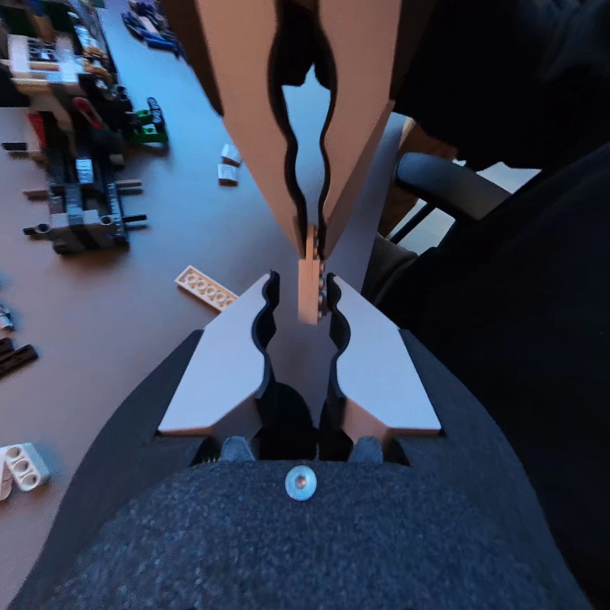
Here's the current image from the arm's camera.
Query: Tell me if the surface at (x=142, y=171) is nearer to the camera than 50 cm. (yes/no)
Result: yes
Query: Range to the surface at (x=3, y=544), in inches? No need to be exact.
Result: About 5 in.
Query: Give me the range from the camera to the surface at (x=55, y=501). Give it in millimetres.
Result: The camera is 129 mm from the surface at (x=55, y=501).
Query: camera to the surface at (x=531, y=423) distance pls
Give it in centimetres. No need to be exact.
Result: 16 cm.
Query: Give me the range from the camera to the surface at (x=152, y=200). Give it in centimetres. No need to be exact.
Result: 20 cm.
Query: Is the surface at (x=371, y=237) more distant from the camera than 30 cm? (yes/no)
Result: no
